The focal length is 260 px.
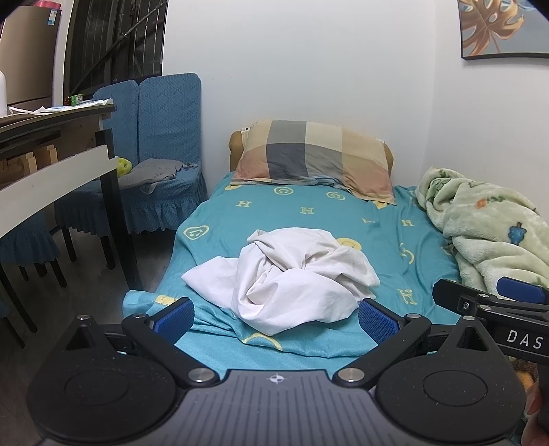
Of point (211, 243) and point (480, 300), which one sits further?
point (211, 243)

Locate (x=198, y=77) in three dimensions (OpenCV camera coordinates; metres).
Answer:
(-0.415, -0.857, 1.112)

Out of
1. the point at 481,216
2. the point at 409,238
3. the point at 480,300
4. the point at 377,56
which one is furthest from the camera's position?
the point at 377,56

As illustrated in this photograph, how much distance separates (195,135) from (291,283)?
1160 millimetres

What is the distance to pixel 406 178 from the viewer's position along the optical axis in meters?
1.347

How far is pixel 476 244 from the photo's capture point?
1.487 ft

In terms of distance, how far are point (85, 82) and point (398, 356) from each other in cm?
201.5

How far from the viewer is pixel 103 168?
598 millimetres

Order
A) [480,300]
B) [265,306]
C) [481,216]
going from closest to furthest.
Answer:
[480,300] → [265,306] → [481,216]

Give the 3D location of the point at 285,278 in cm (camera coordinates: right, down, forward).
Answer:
(1.2, 5.5, 36.8)

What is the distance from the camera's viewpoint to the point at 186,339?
1.152 ft

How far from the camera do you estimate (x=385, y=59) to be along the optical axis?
40.59 inches

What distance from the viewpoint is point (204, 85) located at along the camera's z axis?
1.139 m

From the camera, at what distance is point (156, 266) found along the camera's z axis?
1.141 metres

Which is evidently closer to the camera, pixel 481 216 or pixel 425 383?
pixel 425 383

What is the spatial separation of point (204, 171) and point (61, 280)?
38.48 inches

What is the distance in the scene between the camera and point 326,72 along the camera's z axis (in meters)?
1.098

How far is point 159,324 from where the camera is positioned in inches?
3.98

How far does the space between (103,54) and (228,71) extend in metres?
0.940

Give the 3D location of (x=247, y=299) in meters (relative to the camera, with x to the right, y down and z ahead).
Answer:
(-0.044, 0.088, 0.373)

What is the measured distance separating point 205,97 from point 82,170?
2.912 feet

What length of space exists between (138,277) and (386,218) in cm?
95.6

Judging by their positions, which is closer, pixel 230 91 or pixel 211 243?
pixel 211 243
